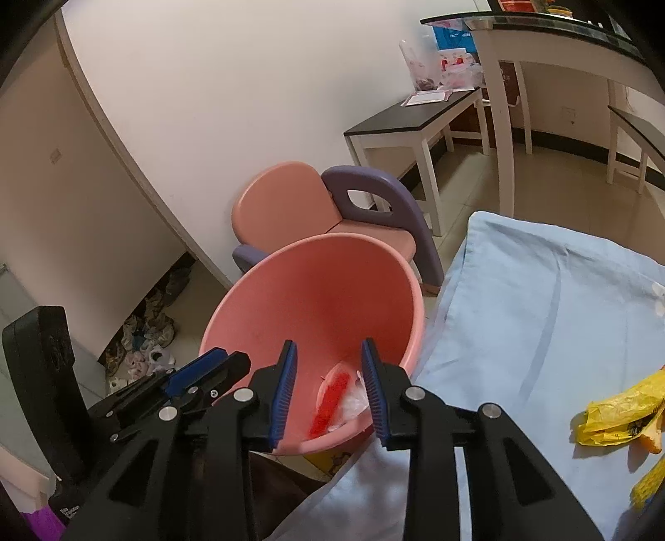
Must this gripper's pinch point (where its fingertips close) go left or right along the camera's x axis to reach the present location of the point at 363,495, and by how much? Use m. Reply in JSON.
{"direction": "right", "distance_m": 0.020}

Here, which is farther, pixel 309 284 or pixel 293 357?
pixel 309 284

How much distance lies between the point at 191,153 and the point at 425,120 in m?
0.688

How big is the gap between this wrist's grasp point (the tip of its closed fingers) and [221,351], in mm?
106

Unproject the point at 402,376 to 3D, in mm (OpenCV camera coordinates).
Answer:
(27, 35, 89)

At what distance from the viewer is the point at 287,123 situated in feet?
2.187

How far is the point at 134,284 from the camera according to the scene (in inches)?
56.78

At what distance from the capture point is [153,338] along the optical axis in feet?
3.721

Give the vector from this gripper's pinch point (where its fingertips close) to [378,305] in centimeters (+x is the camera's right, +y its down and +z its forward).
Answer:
(5.0, -1.2, 14.0)

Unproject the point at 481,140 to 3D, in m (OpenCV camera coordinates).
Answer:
(0.947, -0.890, 1.212)

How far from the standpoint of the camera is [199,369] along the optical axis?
164 millimetres

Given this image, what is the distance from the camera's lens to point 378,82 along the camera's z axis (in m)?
0.851

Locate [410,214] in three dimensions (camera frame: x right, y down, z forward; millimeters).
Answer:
(196, -166, 591)

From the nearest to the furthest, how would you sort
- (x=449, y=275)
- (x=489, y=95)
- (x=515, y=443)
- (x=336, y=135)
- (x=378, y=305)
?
(x=515, y=443) → (x=449, y=275) → (x=378, y=305) → (x=489, y=95) → (x=336, y=135)

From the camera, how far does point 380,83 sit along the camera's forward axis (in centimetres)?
86.2

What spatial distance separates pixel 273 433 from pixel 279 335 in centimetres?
26.6

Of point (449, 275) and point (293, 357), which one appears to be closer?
point (293, 357)

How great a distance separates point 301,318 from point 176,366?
3.420ft

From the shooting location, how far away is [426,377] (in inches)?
6.36

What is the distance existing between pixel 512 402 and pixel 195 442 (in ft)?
0.596

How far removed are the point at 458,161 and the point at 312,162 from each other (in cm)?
97.6

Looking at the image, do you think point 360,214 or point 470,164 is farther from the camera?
point 470,164

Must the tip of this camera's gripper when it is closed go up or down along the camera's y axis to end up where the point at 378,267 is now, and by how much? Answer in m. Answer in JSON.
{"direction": "up", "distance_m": 0.051}

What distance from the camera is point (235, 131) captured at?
0.573 meters

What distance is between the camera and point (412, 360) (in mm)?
150

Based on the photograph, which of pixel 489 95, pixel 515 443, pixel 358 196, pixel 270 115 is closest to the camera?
pixel 515 443

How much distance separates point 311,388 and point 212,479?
12.41 inches
